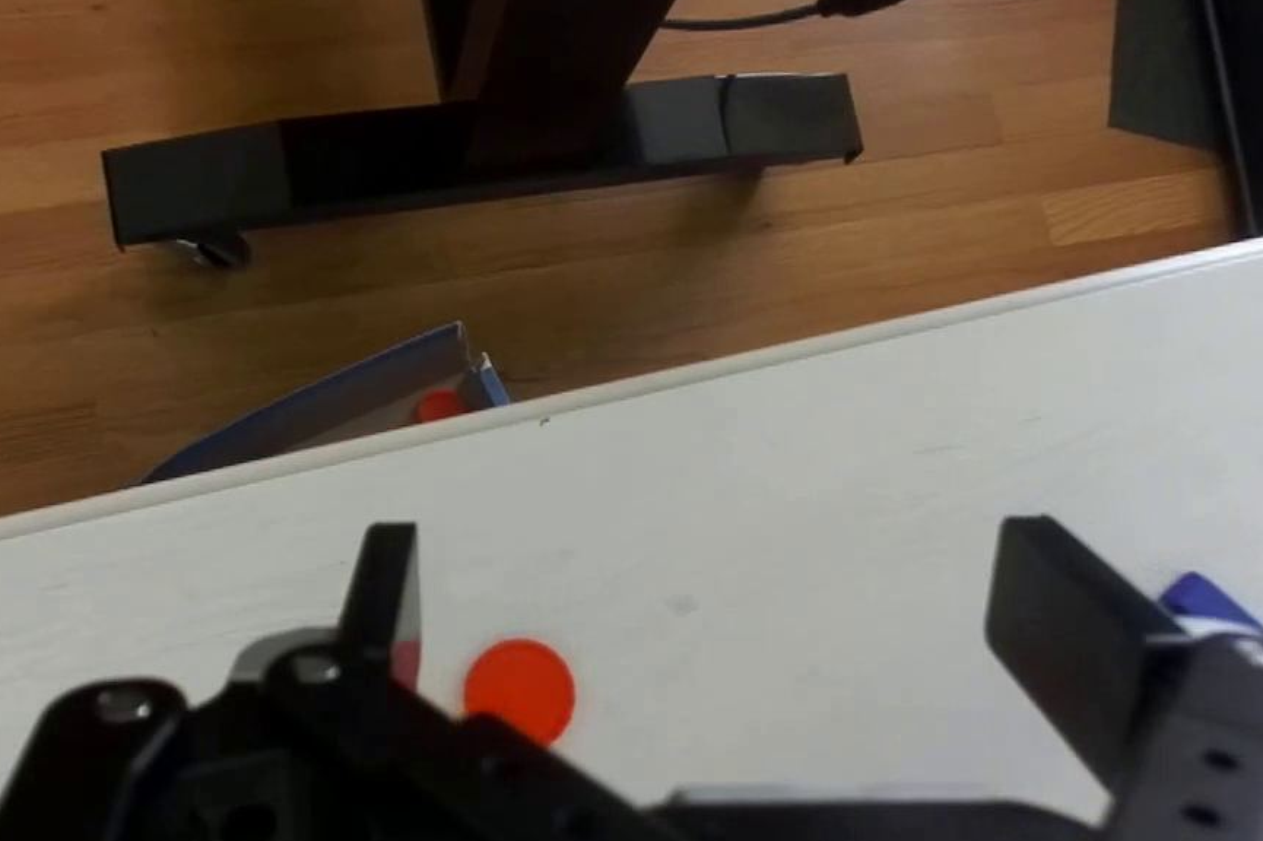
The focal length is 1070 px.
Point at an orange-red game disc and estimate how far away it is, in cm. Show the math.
Pixel: (520, 684)
Edges: (471, 666), (573, 706)
Apparent span = sqrt((573 - 471)**2 + (706 - 666)**2) = 110 px
True span ~ 3.2 cm
Depth = focal length * true span / apparent span = 1070 * 3.2 / 110 = 31.1 cm
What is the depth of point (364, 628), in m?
0.125
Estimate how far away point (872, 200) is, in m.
1.066
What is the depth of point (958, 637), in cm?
33.7
